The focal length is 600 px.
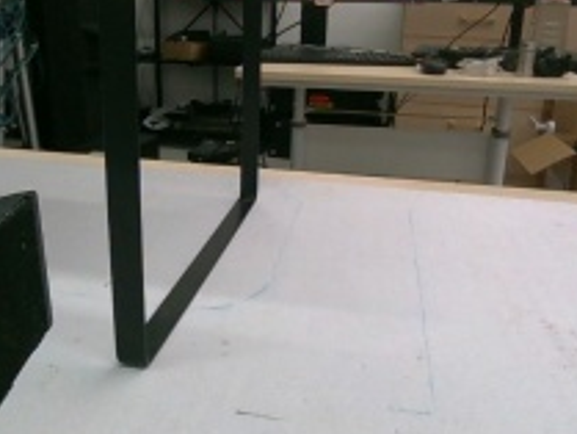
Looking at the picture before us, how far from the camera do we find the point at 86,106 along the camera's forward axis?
2.442m

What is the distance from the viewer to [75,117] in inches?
95.88

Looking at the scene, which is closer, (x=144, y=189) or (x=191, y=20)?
(x=144, y=189)

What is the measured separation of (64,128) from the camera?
2.453 m

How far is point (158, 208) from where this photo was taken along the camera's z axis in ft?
1.273

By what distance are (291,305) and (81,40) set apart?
235.3cm

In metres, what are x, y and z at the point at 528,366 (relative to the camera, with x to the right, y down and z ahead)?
(0.093, 0.057, 0.238)

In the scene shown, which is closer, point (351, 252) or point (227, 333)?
point (227, 333)

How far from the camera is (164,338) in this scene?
0.246 metres

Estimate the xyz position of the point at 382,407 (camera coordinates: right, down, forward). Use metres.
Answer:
(0.032, 0.066, 0.213)

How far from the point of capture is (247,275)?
11.92 inches

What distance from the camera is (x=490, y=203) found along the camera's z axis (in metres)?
0.417

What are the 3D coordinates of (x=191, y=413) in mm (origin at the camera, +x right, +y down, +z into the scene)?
(-33, 66, 206)

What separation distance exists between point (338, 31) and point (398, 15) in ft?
1.073

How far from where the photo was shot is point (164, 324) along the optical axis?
9.97 inches

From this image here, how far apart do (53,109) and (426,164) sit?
5.094 ft

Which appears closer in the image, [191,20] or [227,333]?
[227,333]

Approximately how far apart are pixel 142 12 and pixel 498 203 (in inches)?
125.93

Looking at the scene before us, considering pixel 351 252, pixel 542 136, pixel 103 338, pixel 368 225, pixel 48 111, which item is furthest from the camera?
pixel 48 111

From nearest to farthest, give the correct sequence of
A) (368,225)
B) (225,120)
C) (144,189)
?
(368,225) < (144,189) < (225,120)

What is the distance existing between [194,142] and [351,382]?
3049 mm

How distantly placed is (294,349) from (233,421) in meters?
0.048

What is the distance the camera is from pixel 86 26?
236.9 centimetres
